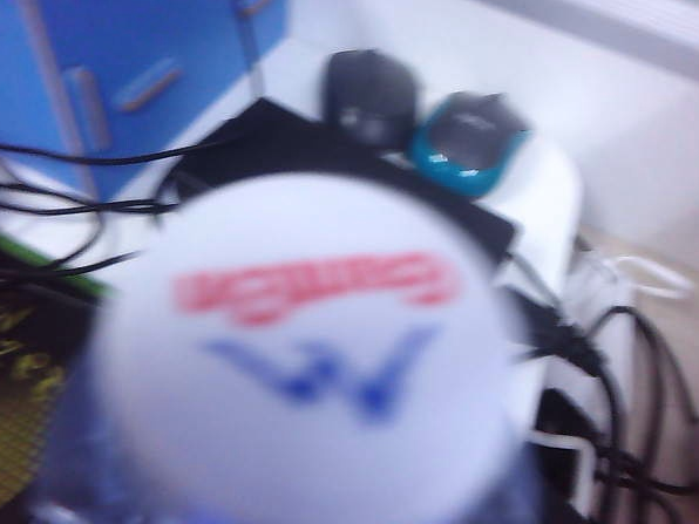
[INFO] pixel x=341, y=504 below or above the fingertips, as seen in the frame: Below.
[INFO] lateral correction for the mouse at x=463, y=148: Right.
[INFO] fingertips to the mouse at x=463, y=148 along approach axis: 21.7 cm.
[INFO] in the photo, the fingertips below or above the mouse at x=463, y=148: Below.
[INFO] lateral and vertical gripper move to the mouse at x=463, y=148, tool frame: 7.0 cm to the right; 2.8 cm down.
